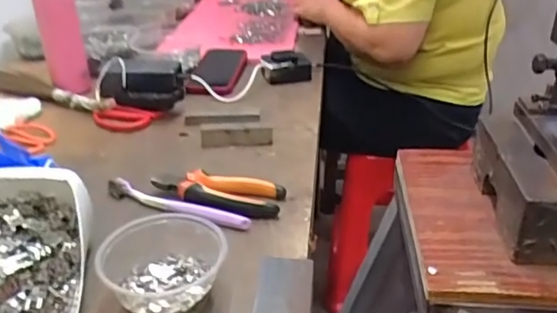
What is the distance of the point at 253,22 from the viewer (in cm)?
121.2

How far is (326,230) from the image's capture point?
170.0 centimetres

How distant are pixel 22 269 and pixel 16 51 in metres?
0.70

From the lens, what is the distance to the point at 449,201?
0.67 metres

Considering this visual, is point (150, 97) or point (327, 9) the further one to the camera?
point (327, 9)

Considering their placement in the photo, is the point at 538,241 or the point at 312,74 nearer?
the point at 538,241

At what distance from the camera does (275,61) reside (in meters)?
0.93

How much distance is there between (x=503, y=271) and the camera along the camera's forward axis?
556 millimetres

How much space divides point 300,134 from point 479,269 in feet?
1.01

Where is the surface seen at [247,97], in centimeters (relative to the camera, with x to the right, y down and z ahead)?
(-4.9, -9.5, 87.4)

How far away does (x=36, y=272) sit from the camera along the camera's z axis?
453mm

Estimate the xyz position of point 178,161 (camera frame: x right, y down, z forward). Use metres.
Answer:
(-0.133, 0.007, 0.721)

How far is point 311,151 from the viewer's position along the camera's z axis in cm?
70.9

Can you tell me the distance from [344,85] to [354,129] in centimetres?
14.8

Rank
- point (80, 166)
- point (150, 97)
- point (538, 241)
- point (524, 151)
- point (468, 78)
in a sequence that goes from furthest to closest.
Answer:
point (468, 78), point (150, 97), point (80, 166), point (524, 151), point (538, 241)

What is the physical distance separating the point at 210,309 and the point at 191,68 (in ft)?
1.95

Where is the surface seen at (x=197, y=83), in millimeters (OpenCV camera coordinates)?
(-131, -118, 880)

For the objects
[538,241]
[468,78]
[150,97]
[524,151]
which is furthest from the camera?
[468,78]

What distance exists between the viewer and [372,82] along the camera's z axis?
3.707 ft

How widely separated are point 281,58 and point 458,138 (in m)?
0.51

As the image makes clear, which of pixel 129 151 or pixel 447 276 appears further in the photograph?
pixel 129 151

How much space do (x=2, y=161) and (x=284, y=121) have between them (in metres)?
0.38

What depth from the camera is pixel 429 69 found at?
3.600ft
